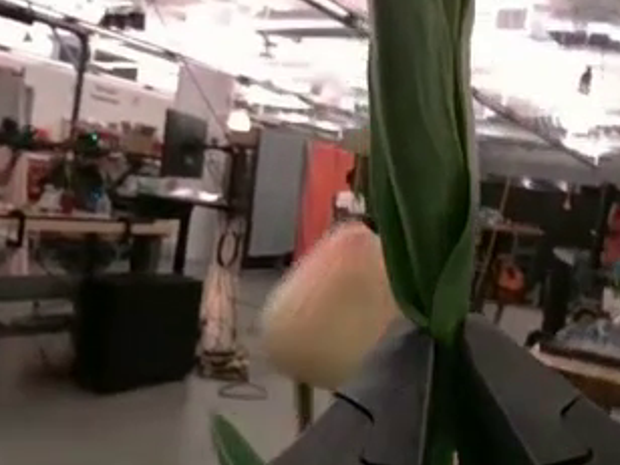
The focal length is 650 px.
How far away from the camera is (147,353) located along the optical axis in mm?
3587

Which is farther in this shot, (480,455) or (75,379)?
(75,379)

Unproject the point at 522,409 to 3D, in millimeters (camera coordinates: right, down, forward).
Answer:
(23, 19, 69)

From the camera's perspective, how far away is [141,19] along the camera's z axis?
5.127 m

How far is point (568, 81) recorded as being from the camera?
4.731 m

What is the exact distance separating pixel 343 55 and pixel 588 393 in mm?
3985

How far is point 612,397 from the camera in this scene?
146.7 centimetres

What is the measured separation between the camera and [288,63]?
5.113m

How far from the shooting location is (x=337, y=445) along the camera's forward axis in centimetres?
6.3

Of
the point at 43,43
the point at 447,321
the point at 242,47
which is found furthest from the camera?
the point at 242,47

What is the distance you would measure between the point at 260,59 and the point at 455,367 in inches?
205.98

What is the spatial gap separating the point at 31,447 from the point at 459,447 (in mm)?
3036

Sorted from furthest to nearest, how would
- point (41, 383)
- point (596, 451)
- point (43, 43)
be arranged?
1. point (43, 43)
2. point (41, 383)
3. point (596, 451)

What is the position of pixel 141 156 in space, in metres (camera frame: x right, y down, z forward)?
(-0.995, -0.459, 4.059)

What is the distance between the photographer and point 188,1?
5.097 metres

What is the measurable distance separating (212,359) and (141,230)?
0.930 meters

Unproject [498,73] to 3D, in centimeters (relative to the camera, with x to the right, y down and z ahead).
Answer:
(147.6, -124.2, 497.2)

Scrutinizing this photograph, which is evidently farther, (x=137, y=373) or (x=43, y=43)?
(x=43, y=43)

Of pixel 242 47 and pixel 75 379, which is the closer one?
pixel 75 379

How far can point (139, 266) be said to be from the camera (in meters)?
3.922

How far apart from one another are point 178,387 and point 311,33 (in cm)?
282.8

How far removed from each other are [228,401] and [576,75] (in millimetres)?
3394

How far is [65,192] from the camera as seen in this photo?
371.1cm
